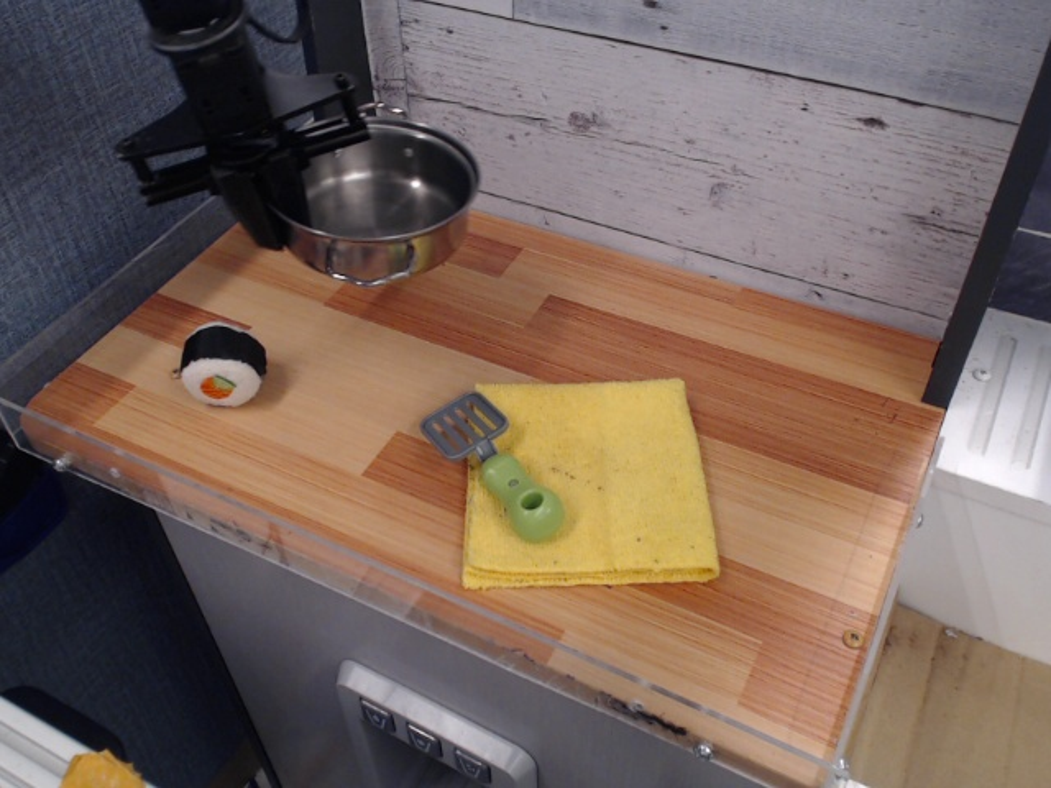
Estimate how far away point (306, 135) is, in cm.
43.3
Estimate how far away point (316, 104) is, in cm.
41.8
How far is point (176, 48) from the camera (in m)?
0.373
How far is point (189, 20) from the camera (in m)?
0.374
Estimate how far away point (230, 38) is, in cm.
37.8
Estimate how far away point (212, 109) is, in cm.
40.2
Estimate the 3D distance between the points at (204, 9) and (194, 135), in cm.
5.9
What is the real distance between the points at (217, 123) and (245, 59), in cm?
3.1
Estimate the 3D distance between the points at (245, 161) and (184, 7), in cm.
7.5
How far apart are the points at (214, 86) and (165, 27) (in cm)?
2.8
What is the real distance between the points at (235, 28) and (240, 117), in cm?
4.0
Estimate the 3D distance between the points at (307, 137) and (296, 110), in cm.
1.8
